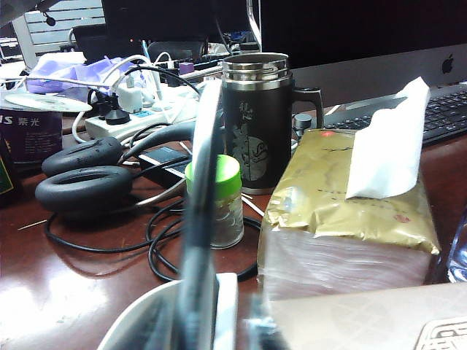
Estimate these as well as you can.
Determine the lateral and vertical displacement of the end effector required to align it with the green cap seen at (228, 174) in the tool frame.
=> Left 0.3 cm, down 7.1 cm
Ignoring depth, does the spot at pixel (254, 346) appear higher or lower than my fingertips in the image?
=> Lower
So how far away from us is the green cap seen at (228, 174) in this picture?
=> About 29.0 cm
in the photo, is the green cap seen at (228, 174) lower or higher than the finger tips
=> Higher
